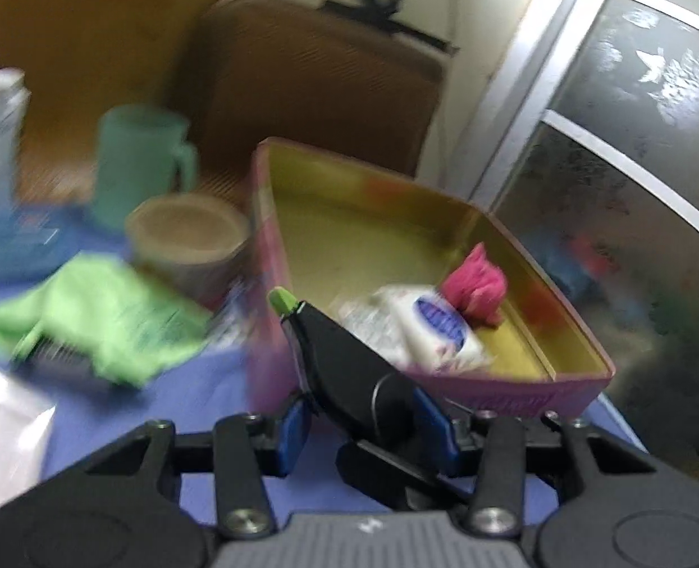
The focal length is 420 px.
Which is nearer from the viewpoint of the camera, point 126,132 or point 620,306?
point 126,132

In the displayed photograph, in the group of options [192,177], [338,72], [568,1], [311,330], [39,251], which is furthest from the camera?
[568,1]

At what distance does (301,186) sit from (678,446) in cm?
63.4

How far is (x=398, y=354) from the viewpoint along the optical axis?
309 millimetres

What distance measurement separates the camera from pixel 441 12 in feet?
1.562

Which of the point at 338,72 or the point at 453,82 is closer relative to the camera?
the point at 338,72

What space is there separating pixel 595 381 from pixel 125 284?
1.143ft

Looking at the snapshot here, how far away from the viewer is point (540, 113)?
0.584 metres

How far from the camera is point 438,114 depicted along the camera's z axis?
60.4 centimetres

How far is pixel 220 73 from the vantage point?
37.0cm

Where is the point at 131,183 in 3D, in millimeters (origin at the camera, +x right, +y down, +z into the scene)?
(-186, -86, 313)

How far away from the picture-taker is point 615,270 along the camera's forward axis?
52.2 cm

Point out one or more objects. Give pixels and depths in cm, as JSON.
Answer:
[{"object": "pink tin box", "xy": [270, 227], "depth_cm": 26.9}, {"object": "round lidded tub", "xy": [186, 239], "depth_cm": 26.0}, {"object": "brown chair", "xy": [315, 92], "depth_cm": 44.0}, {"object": "teal mug", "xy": [141, 171], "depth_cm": 31.3}, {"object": "white tissue pack", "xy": [428, 328], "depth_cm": 34.4}, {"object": "green cloth", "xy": [96, 317], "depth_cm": 20.0}]

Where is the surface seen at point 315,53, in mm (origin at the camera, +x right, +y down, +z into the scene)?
(-40, -253, 409)

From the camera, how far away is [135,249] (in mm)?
243

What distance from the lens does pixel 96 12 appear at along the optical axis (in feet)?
0.912

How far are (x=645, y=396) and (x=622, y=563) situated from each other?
607mm

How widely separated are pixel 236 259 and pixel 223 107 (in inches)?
8.30
